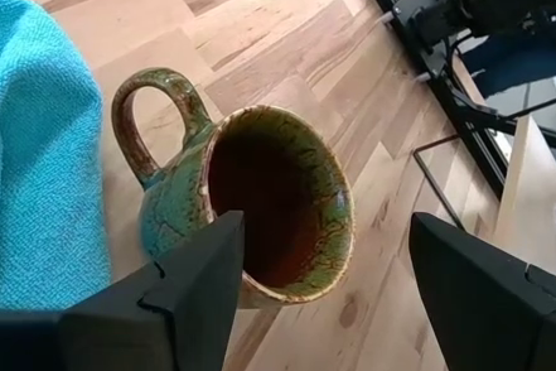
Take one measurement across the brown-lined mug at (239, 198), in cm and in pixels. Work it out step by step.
Real size ≈ 14.0 cm
Edges: (127, 159), (354, 240)
Apparent size = √((354 − 127)² + (240 − 159)²) = 241 px
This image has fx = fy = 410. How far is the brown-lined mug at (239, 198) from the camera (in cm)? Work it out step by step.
Distance = focal length × real size ÷ apparent size = 410 × 14.0 ÷ 241 = 23.8 cm
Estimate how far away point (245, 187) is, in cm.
26.9
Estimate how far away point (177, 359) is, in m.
0.064
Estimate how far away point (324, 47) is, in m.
0.478
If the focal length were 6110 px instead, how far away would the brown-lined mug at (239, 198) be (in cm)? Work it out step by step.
Distance = focal length × real size ÷ apparent size = 6110 × 14.0 ÷ 241 = 354.9 cm
